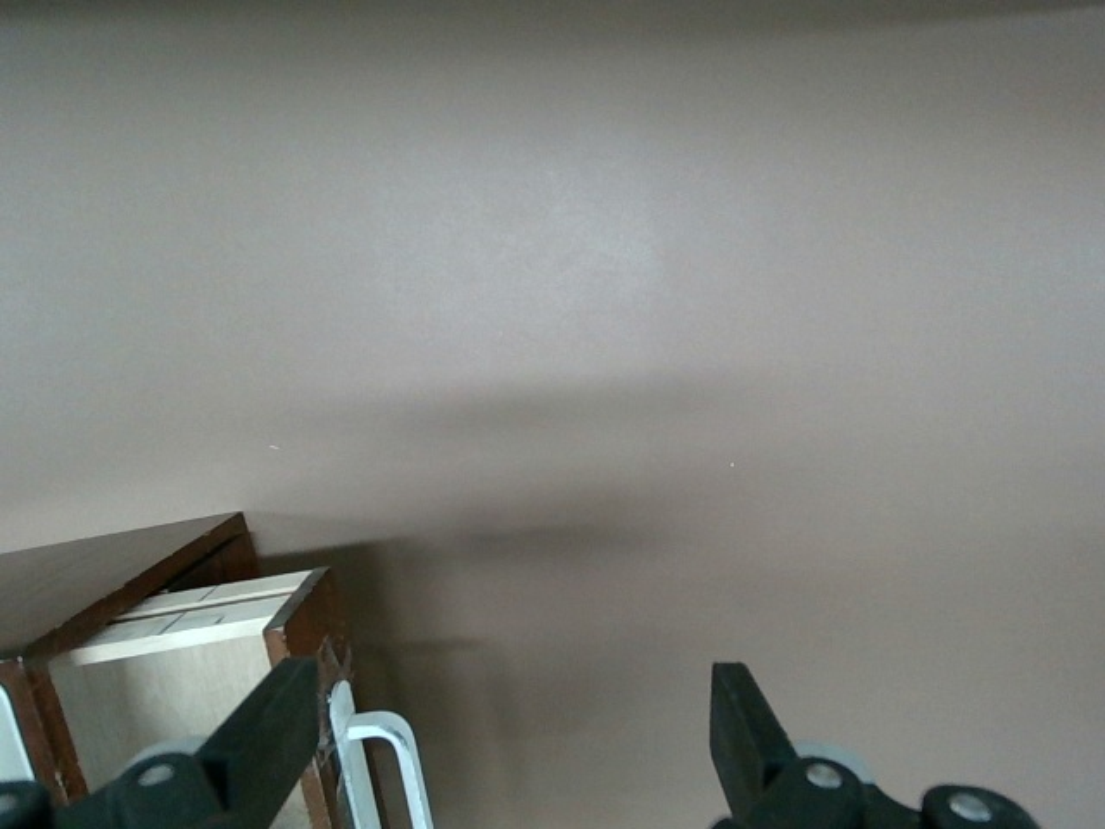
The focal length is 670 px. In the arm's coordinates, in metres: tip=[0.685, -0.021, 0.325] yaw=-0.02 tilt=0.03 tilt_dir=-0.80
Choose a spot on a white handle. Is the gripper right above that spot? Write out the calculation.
White handle: pixel (351, 726)
Spot straight below the gripper: (529, 414)
Gap right in the picture: about -0.093 m
Gap up in the picture: about -0.137 m
Picture right, in the arm's axes = (cos(yaw), sin(yaw)) = (cos(-0.02), sin(-0.02)) = (1.000, -0.020)
Picture up, in the arm's axes = (-sin(yaw), cos(yaw)) = (0.020, 1.000)
Move = gap right * picture right + gap up * picture up = -0.093 * (1.000, -0.020) + (-0.137) * (0.020, 1.000) = (-0.096, -0.135) m
Goal = tip + move = (0.685, -0.021) + (-0.096, -0.135) = (0.589, -0.156) m
Length of the move = sqrt((-0.096)^2 + (-0.135)^2) = 0.166 m
Lined up (within 0.02 m)? 0.166 >= 0.02, so no
